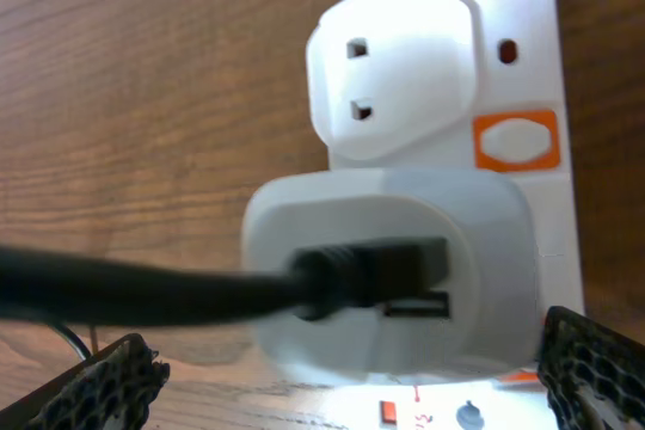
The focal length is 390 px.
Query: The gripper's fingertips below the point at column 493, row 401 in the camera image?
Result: Nope.
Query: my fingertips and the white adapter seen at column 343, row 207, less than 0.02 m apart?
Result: Nope.
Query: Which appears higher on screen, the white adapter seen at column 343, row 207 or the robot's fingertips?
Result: The white adapter seen at column 343, row 207.
